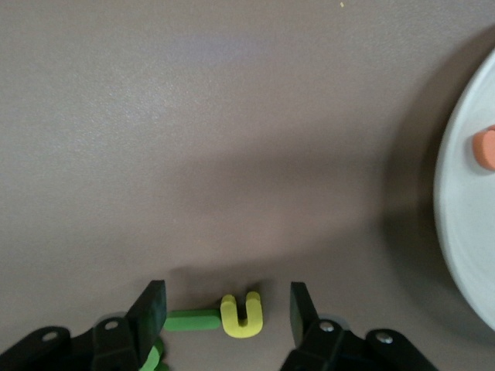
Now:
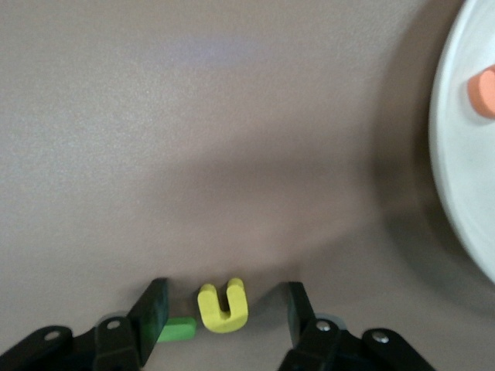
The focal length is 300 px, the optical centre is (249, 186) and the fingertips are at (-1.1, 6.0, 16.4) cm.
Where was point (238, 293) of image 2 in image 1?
[255, 305]
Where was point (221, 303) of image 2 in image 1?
[239, 311]
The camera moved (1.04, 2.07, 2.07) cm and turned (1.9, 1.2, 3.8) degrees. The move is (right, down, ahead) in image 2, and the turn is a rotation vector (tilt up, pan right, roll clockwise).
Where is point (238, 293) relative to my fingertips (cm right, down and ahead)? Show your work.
Same point in image 1: (255, 305)
Lens distortion: small
With the camera's turn undone = (255, 305) rotated by (-1.9, -1.2, -3.8) degrees = (257, 316)
Shift in y = 316 - 293 = 23 px
Pixels from centre = 316 - 186 = 130 px
Depth = (focal length · move down - pixels from centre · move ahead) / shift = (300 · 2.07 - 130 · 2.07) / 23 = (621 - 269.1) / 23 = 351.9 / 23 = 15.3 cm
Right of the camera = (x - centre x) · depth / focal length = (238 - 249) · 15.3 / 300 = -0.6 cm
Down from the camera = (y - centre y) · depth / focal length = (293 - 186) · 15.3 / 300 = 5.5 cm
From the fingertips = (right, down, depth) - fingertips = (-0.6, 5.5, 15.3) - (-1.1, 6.0, 16.4) = (0.5, -0.5, -1.1) cm
Would closing now pinch that exact spot? yes
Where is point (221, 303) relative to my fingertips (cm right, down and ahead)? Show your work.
Same point in image 1: (239, 311)
Lens distortion: small
With the camera's turn undone = (239, 311) rotated by (-1.9, -1.2, -3.8) degrees = (241, 324)
Shift in y = 324 - 303 = 21 px
Pixels from centre = 324 - 186 = 138 px
Depth = (focal length · move down - pixels from centre · move ahead) / shift = (300 · 2.07 - 138 · 2.07) / 21 = (621 - 285.66) / 21 = 335.34 / 21 = 16.0 cm
Right of the camera = (x - centre x) · depth / focal length = (221 - 249) · 16.0 / 300 = -1.5 cm
Down from the camera = (y - centre y) · depth / focal length = (303 - 186) · 16.0 / 300 = 6.2 cm
From the fingertips = (right, down, depth) - fingertips = (-1.5, 6.2, 16.0) - (-1.1, 6.0, 16.4) = (-0.4, 0.2, -0.4) cm
Would closing now pinch that exact spot? yes
